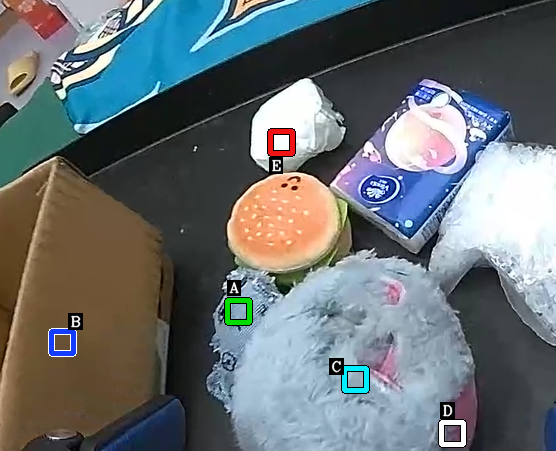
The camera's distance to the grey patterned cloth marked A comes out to 24.2 centimetres.
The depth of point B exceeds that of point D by 6.9 centimetres.
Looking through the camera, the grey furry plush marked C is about 14.3 centimetres away.
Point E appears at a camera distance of 28.0 centimetres.
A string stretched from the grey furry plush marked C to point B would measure 12.3 centimetres.
